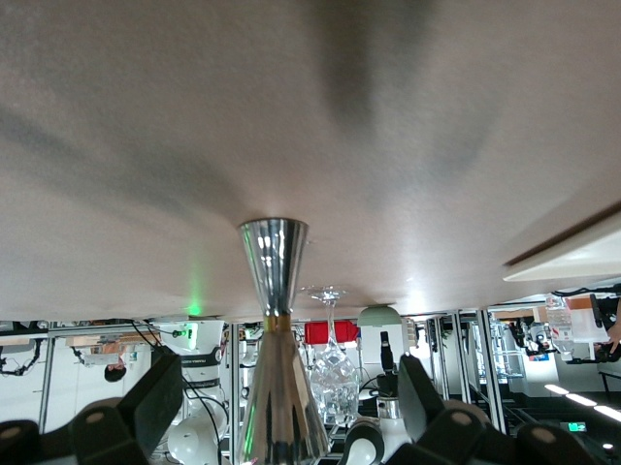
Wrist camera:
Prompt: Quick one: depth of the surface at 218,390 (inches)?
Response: approximately 45.9 in

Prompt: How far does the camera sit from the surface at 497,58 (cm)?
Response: approximately 8.6 cm

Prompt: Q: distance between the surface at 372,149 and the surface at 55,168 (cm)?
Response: approximately 10.7 cm

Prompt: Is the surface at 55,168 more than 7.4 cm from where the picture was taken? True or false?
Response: true

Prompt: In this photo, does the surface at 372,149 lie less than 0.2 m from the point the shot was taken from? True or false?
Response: true

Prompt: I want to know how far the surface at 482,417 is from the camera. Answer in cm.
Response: approximately 11.2 cm

